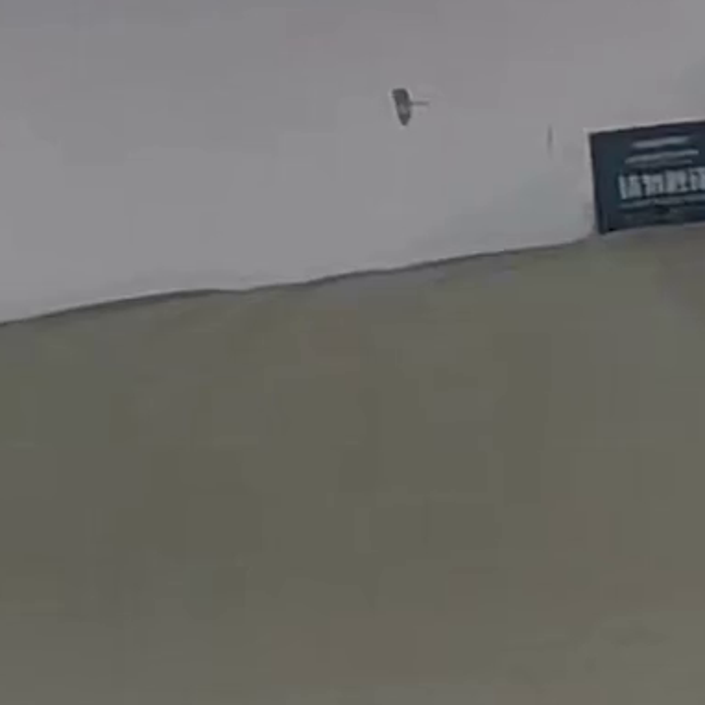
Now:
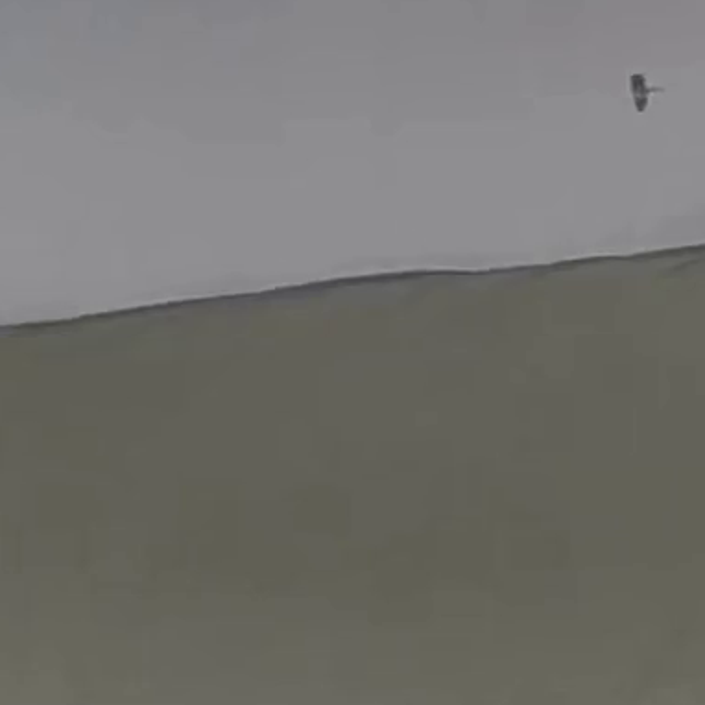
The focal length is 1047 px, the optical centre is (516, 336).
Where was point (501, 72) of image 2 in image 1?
[265, 90]
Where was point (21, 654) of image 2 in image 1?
out of view
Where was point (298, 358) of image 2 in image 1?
[60, 382]
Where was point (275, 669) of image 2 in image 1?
[5, 687]
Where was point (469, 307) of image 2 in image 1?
[232, 325]
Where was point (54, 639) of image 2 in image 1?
out of view
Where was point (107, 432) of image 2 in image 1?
out of view
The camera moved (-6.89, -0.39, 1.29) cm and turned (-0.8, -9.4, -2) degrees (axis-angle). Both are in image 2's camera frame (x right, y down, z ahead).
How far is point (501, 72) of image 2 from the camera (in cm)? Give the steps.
Match in image 1: (265, 90)
Lens distortion: too large to triangulate
Depth by eye ≈ 122.5 cm
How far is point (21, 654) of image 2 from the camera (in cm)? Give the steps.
Match in image 1: out of view, so can't triangulate
Depth by eye ≈ 57.0 cm
